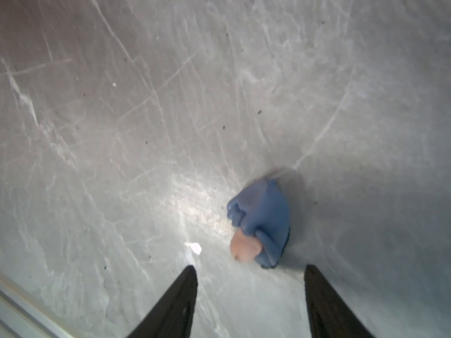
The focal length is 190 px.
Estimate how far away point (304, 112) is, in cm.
11.5
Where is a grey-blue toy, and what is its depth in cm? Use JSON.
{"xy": [257, 208], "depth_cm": 9.7}
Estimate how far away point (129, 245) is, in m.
0.151
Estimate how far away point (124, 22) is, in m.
0.140
